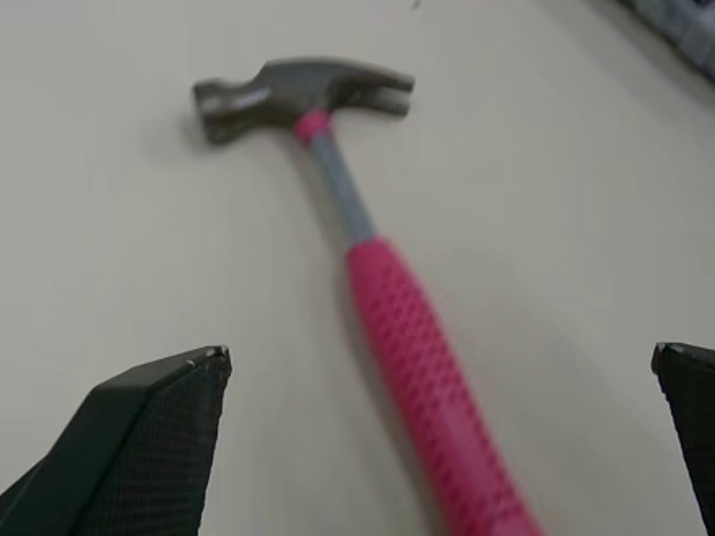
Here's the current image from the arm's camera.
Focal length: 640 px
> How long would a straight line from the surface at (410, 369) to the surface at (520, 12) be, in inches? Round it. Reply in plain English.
The distance from the surface at (410, 369) to the surface at (520, 12) is 7 in.
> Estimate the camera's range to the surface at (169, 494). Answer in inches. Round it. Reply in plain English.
In camera coordinates, the surface at (169, 494) has a depth of 3 in.
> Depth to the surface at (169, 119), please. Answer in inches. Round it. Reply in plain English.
Relative to the camera, the surface at (169, 119) sits at a depth of 9 in.
